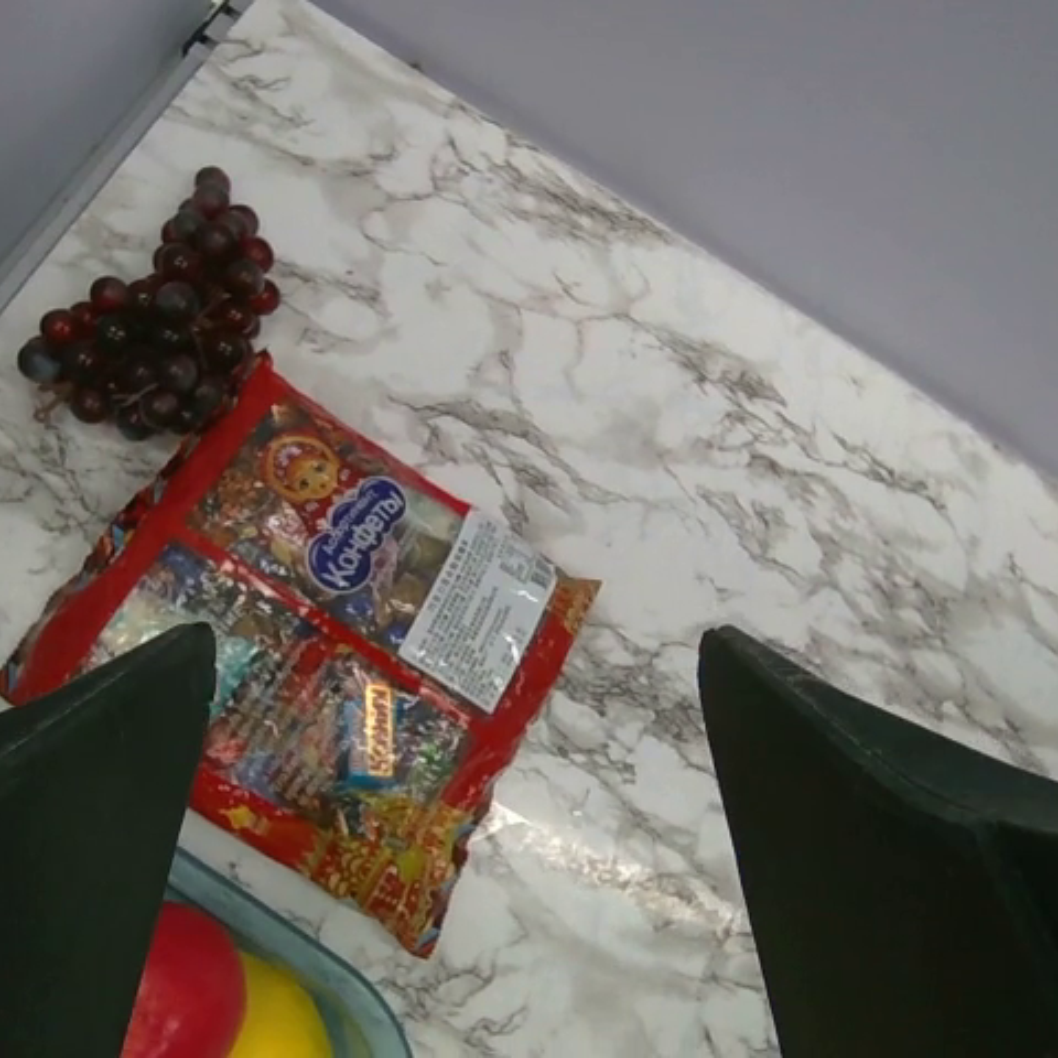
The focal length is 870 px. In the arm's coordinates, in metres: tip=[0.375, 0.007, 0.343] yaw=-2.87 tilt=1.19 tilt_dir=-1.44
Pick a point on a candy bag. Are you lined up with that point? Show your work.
Candy bag: pixel (320, 706)
Where the gripper would land, going straight down: (286, 744)
Error right in the picture ≈ 0.014 m
Error up in the picture ≈ 0.018 m
Picture right, in the arm's axes = (cos(yaw), sin(yaw)) = (cos(-2.87), sin(-2.87)) = (-0.963, -0.268)
Picture up, in the arm's axes = (-sin(yaw), cos(yaw)) = (0.268, -0.963)
Move = error right * picture right + error up * picture up = 0.014 * (-0.963, -0.268) + 0.018 * (0.268, -0.963) = (-0.009, -0.021) m
Goal = tip + move = (0.375, 0.007) + (-0.009, -0.021) = (0.366, -0.014) m
Distance to move = sqrt((-0.009)^2 + (-0.021)^2) = 0.023 m
Lined up (within 0.02 m)? 0.023 >= 0.02, so no
